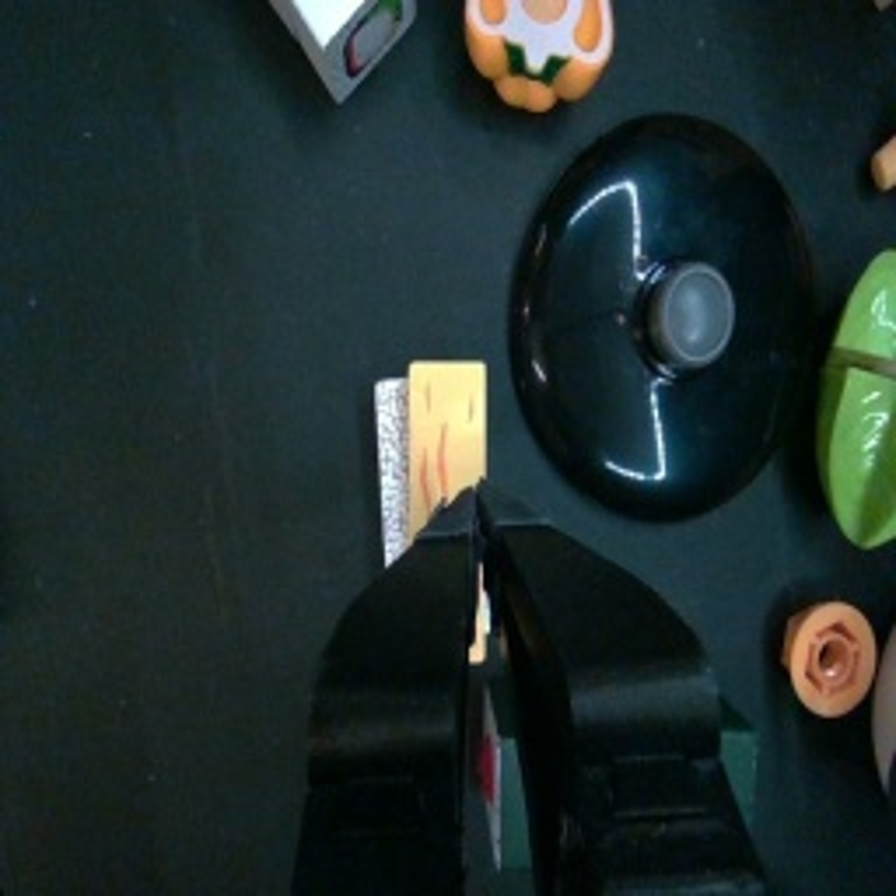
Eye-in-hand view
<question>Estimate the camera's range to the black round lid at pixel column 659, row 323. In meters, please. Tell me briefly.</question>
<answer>The black round lid at pixel column 659, row 323 sits 0.191 m from the camera.</answer>
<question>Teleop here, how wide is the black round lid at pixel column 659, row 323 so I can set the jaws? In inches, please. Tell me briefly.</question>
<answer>Edge to edge, the black round lid at pixel column 659, row 323 spans 4.5 in.</answer>
